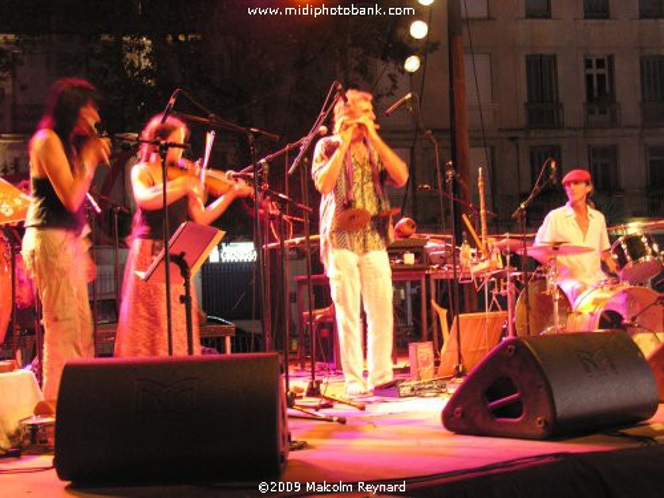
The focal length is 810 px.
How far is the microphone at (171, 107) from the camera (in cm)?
451.2
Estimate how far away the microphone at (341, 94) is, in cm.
561.7
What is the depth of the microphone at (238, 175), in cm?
541.0
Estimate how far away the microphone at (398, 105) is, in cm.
642.0
